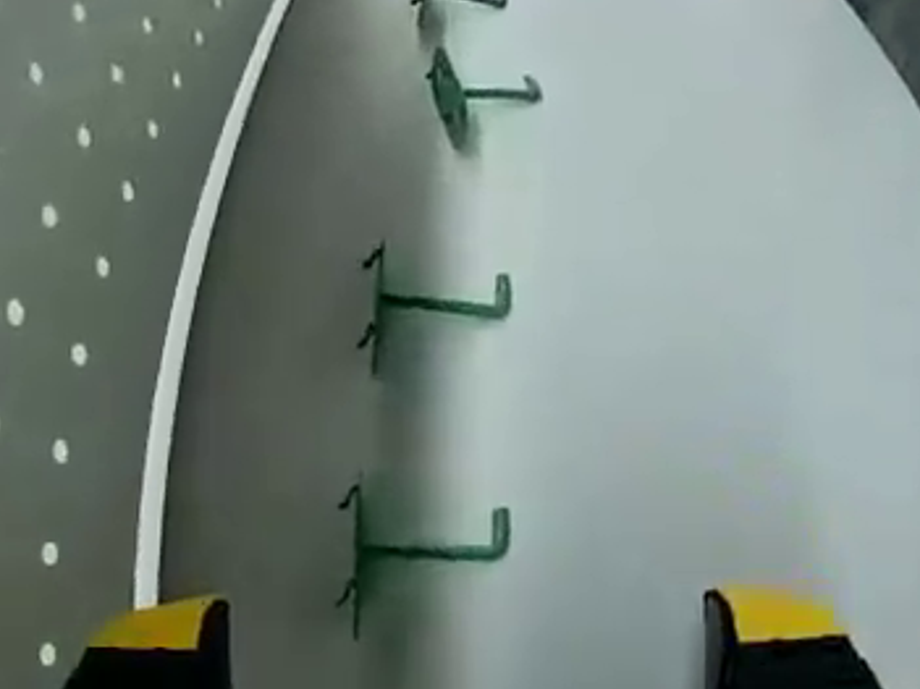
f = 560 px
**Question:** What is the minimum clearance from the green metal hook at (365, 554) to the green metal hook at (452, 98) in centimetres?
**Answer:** 12.7 centimetres.

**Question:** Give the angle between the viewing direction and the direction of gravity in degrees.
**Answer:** 22°.

